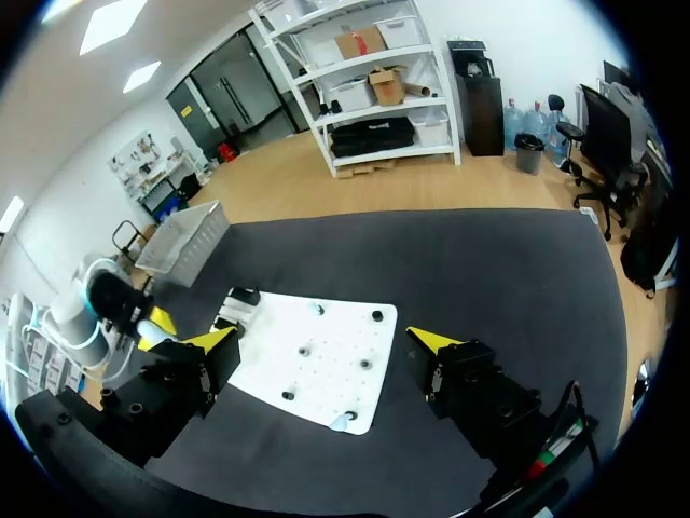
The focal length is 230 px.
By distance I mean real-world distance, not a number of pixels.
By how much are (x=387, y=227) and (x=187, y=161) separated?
468.2 cm

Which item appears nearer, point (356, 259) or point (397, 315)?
point (397, 315)

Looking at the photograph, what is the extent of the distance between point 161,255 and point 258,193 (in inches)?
76.79

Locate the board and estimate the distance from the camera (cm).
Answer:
(323, 366), 24.9 cm

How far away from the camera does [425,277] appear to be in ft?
0.92

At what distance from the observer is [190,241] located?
1.528ft

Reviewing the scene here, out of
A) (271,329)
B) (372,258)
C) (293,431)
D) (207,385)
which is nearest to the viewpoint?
(207,385)

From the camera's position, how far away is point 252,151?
385.0cm

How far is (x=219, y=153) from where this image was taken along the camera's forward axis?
4.09m

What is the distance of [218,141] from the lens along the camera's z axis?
3.85 meters

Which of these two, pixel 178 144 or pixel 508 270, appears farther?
pixel 178 144

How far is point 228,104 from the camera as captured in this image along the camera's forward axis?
3.17m

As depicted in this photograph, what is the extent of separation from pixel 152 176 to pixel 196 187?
3.149 feet

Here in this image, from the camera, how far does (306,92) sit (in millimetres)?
2784

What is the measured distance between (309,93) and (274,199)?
1.94 metres

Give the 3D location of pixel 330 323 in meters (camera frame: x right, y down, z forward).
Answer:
(0.000, 0.092, 0.285)

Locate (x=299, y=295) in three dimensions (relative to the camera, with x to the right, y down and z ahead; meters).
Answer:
(-0.047, 0.066, 0.342)

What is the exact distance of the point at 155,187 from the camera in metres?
2.98
